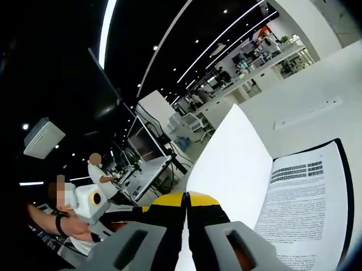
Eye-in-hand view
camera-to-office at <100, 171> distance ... 70.1 in.
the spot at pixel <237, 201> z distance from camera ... 6.0 in.
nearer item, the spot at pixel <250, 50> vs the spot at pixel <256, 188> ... The spot at pixel <256, 188>.
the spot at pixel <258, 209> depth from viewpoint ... 7.0 in.
